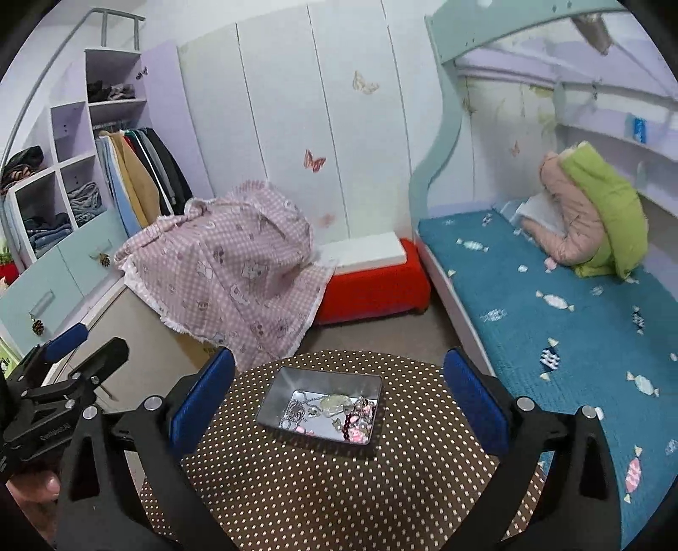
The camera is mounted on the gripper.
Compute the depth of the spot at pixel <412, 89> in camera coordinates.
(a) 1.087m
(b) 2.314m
(a) 1.087m
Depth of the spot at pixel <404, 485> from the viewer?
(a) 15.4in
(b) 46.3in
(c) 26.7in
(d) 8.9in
(d) 8.9in
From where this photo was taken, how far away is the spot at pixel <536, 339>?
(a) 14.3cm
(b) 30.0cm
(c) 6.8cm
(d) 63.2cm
(d) 63.2cm
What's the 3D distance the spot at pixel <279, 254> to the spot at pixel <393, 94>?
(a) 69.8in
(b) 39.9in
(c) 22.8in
(b) 39.9in
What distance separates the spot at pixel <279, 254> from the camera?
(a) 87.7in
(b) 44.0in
(b) 44.0in
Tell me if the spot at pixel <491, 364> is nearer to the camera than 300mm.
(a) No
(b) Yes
(a) No
